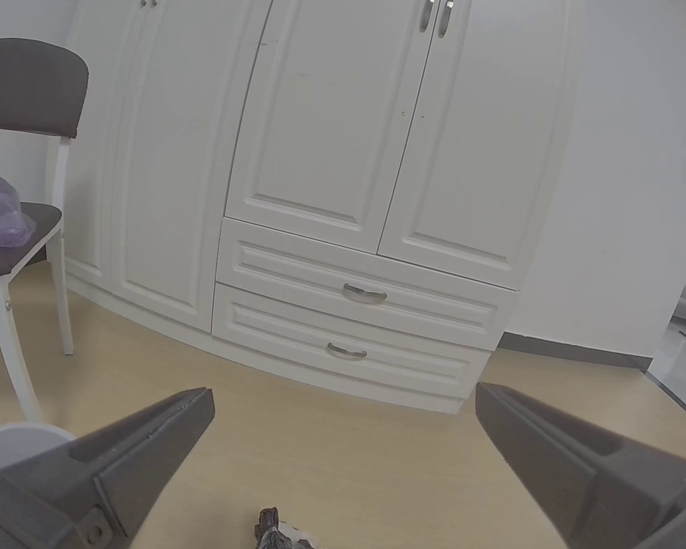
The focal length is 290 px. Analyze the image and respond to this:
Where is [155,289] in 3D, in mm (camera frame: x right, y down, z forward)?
(-571, 54, 786)

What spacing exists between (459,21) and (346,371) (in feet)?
3.121

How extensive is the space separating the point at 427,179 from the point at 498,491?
0.796 meters

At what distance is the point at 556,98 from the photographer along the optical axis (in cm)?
52.2

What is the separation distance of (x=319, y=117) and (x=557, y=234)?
119.9cm

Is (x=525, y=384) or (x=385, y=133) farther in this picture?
(x=525, y=384)

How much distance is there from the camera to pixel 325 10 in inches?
20.00

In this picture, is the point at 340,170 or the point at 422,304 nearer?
the point at 340,170

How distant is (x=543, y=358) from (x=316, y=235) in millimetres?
1425

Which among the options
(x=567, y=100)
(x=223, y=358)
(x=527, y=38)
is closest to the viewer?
(x=527, y=38)

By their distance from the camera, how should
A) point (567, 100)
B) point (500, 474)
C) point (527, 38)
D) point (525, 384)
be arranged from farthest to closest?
point (525, 384) > point (500, 474) > point (567, 100) > point (527, 38)

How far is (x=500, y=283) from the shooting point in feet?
2.239

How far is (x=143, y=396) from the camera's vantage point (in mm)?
616

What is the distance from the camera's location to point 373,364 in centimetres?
79.2

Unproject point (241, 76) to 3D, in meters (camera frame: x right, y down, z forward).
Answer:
(-0.245, -0.472, 0.574)

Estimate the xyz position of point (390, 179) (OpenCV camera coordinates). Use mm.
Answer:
(109, -216, 631)

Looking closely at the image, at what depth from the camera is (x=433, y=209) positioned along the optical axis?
2.118 ft

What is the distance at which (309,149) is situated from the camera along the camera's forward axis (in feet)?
2.048

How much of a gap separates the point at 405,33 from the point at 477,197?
1.381 feet

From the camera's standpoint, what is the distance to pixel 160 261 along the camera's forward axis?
2.471 ft

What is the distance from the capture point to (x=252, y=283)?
0.741 metres

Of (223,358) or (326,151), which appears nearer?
(326,151)

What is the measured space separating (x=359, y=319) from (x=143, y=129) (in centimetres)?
79.1
